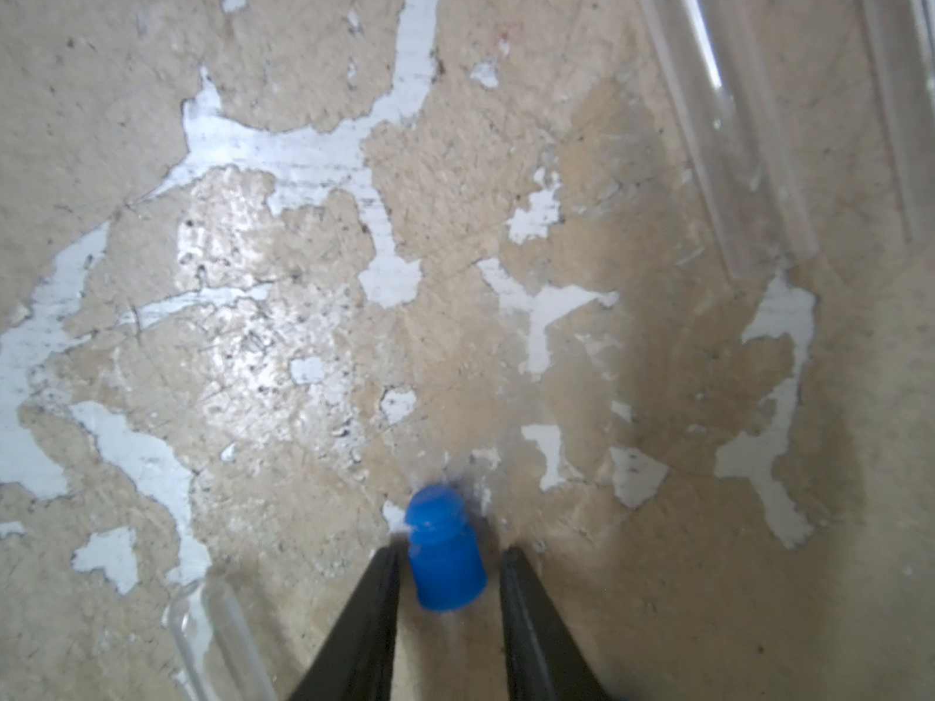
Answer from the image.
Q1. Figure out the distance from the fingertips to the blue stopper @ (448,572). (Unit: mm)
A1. 11 mm away.

